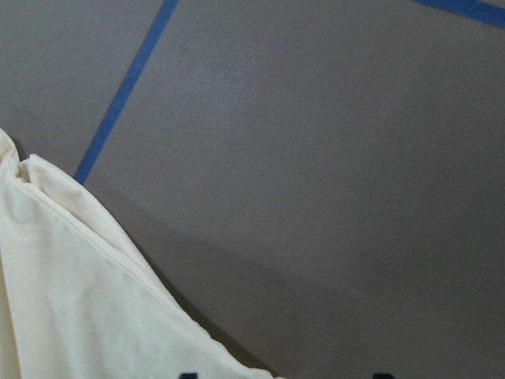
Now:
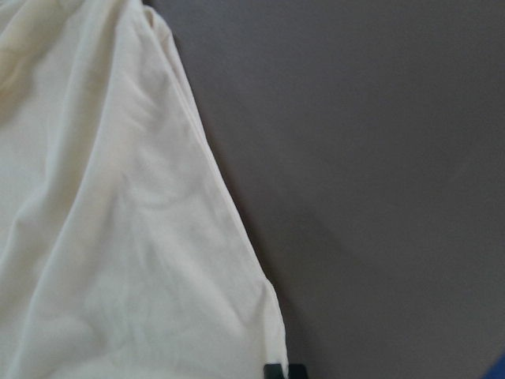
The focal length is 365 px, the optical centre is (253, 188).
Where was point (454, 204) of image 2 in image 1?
out of view
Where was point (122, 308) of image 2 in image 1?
out of view
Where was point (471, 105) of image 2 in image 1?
out of view
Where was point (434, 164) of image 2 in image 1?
out of view
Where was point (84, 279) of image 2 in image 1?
out of view
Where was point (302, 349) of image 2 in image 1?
out of view
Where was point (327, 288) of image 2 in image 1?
out of view
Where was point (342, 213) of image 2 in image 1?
out of view
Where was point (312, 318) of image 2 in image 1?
out of view
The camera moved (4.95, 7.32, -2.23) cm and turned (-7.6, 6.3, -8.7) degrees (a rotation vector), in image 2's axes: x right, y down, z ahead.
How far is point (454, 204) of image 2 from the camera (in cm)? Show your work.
Match in image 1: out of view, so can't triangulate
Depth by eye: about 19.1 cm
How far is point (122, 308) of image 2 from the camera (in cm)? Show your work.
Match in image 1: out of view, so can't triangulate
Depth by eye: about 20.9 cm
